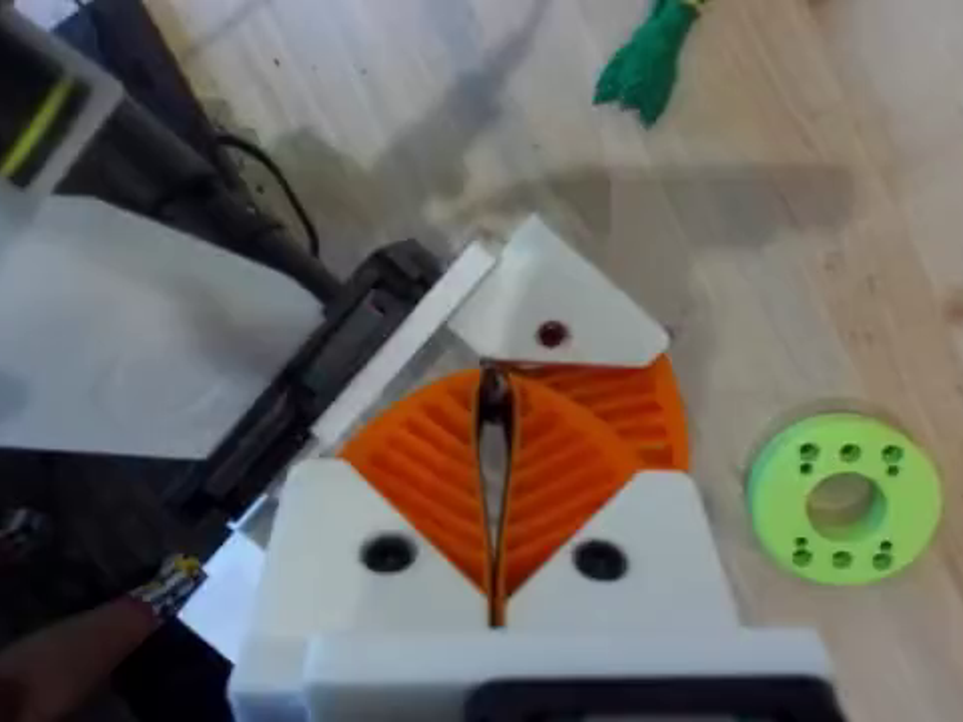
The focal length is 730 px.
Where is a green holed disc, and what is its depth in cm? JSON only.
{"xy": [845, 482], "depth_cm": 38.1}
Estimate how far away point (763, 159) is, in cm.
35.7
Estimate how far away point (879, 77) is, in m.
0.340
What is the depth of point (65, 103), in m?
0.114
